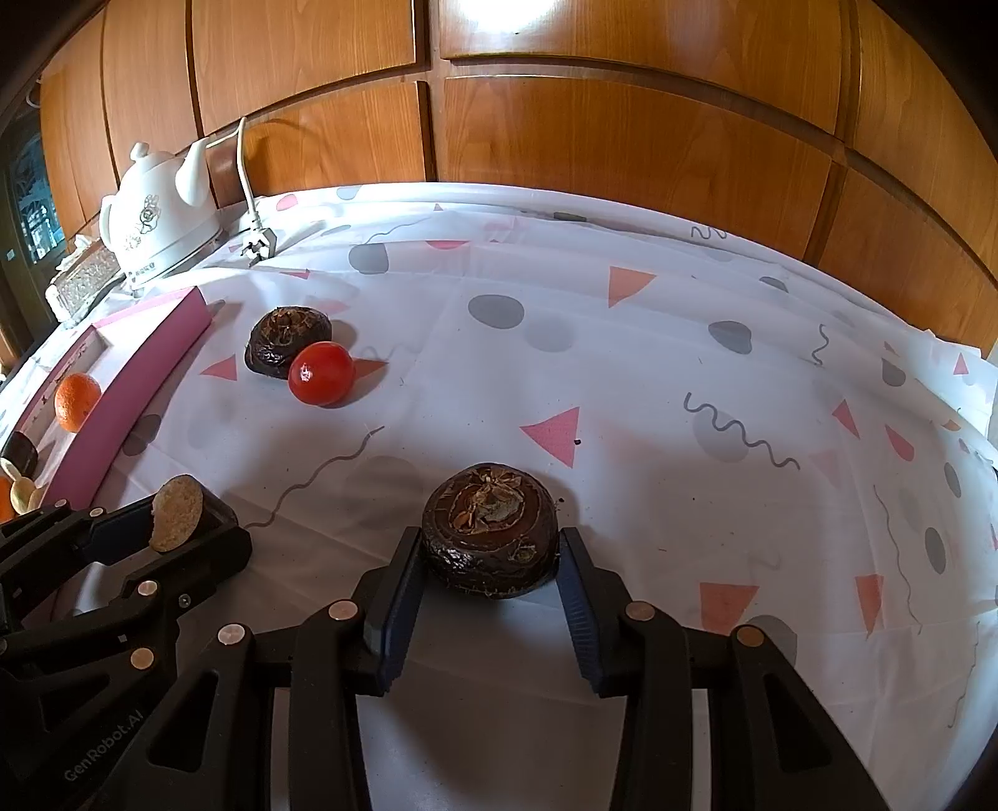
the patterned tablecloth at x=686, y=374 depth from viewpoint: 0.171 m.
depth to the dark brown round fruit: 0.102 m.
